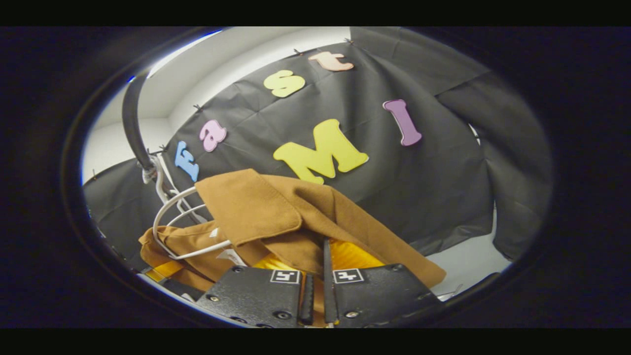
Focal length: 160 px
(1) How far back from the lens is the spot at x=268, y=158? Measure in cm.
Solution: 94 cm
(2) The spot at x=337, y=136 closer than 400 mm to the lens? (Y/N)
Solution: N
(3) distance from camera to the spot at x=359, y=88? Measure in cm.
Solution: 60 cm
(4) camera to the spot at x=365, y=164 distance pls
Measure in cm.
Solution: 76 cm
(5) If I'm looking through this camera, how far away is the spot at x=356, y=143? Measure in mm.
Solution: 731 mm
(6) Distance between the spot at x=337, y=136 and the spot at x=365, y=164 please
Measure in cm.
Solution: 21 cm
